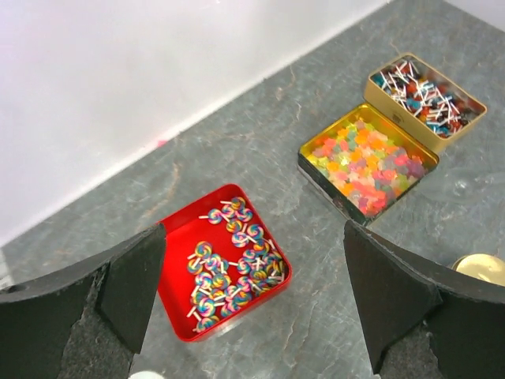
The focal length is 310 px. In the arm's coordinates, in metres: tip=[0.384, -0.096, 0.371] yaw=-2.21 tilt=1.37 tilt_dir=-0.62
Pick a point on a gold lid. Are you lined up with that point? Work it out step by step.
Gold lid: pixel (486, 268)
Going straight down, the gripper lands at: (284, 315)
Offset right in the image ≈ 0.270 m
Offset up in the image ≈ 0.045 m
Image right, in the arm's axes = (cos(yaw), sin(yaw)) = (cos(-2.21), sin(-2.21)) = (-0.597, -0.803)
Image up, in the arm's axes = (-sin(yaw), cos(yaw)) = (0.803, -0.597)
Move = offset right × image right + offset up × image up = 0.270 × (-0.597, -0.803) + 0.045 × (0.803, -0.597) = (-0.125, -0.244) m
Goal = tip + move = (0.384, -0.096) + (-0.125, -0.244) = (0.259, -0.340) m
Distance to move = √((-0.125)² + (-0.244)²) = 0.274 m
Lined up (within 0.02 m)? 0.274 ≥ 0.02, so no
